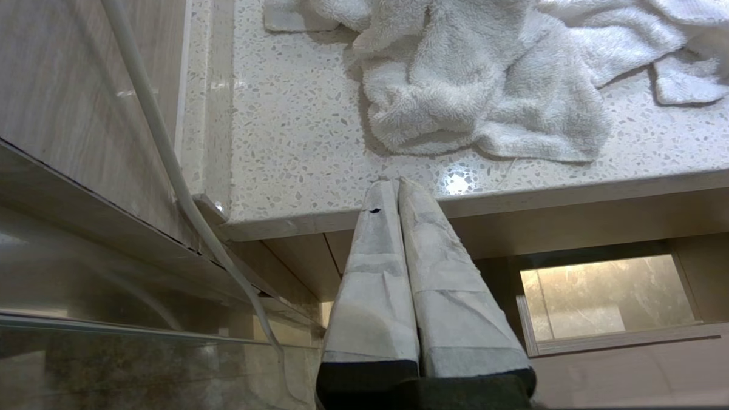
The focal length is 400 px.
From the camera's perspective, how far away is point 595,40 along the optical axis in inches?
10.01

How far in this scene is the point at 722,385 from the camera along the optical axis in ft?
2.391

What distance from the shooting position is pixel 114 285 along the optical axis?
0.636ft

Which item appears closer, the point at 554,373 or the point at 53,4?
the point at 53,4

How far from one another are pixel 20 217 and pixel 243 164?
0.119 m

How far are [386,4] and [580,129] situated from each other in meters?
0.139

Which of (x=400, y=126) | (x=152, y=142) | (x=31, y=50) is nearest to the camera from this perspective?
(x=31, y=50)

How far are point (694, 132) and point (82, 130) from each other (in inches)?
13.20

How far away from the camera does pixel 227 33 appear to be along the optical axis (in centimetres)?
26.4

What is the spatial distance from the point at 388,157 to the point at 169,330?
0.570 feet

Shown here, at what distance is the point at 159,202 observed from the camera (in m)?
0.187

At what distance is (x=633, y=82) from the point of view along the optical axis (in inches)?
10.45

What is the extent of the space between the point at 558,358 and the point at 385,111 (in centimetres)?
71.7

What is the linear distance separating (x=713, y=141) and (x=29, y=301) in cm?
37.5

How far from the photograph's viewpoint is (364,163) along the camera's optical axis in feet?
0.794

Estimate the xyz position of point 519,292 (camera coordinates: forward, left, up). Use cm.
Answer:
(68.6, -27.2, -15.4)

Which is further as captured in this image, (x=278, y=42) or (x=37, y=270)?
(x=278, y=42)

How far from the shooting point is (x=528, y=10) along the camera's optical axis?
0.713 feet

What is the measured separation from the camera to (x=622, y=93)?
263 mm

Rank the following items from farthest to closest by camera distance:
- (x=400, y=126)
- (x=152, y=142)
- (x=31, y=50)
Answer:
(x=400, y=126) > (x=152, y=142) > (x=31, y=50)

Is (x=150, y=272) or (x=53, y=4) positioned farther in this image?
(x=150, y=272)

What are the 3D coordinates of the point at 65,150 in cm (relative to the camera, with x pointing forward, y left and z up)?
(13.0, 10.1, 1.8)

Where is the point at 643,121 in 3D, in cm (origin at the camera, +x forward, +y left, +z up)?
(25.6, -18.2, 5.5)
